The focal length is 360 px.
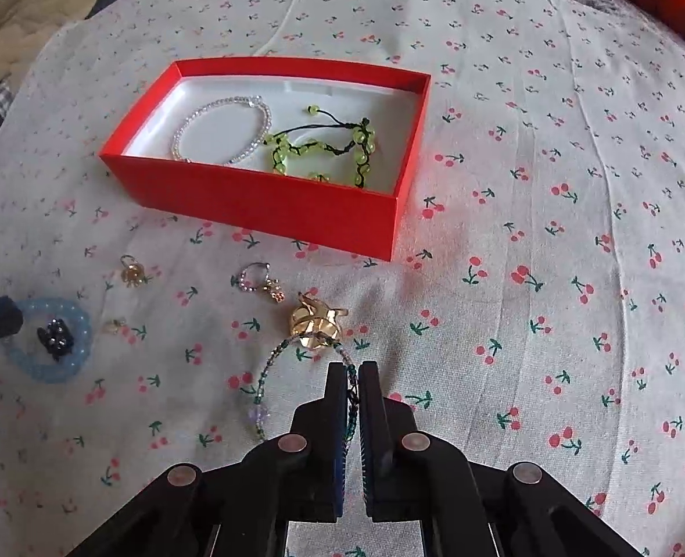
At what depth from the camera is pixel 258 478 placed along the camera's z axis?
0.07 meters

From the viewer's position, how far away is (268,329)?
0.17 metres

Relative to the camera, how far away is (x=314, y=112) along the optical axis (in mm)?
190

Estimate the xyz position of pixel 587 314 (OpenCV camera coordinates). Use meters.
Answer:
(0.130, 0.019, 0.158)

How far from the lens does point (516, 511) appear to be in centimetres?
5.6

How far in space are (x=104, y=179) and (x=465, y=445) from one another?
0.30 m

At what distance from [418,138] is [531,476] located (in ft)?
0.52

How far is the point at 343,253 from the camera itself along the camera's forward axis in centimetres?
19.2

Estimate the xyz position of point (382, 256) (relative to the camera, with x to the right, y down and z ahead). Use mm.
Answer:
(21, -11, 188)

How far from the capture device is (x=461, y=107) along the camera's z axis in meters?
0.22

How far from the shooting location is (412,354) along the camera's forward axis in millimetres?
160

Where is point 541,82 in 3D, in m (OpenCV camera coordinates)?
(0.177, -0.178, 0.251)

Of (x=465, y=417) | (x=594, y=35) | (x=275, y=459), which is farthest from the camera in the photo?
(x=594, y=35)

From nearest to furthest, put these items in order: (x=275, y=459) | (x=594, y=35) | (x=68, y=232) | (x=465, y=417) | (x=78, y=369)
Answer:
(x=275, y=459) → (x=465, y=417) → (x=78, y=369) → (x=68, y=232) → (x=594, y=35)

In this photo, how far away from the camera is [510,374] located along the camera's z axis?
0.15 metres

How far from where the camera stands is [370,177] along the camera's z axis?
167 millimetres

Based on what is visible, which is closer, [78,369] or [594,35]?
[78,369]

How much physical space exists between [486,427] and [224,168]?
166 mm

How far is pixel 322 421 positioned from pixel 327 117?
16.3 cm

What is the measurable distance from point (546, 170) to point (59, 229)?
1.159 ft

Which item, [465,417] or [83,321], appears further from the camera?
[83,321]

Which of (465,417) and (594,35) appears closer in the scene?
(465,417)

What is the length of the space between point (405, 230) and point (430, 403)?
0.10 m
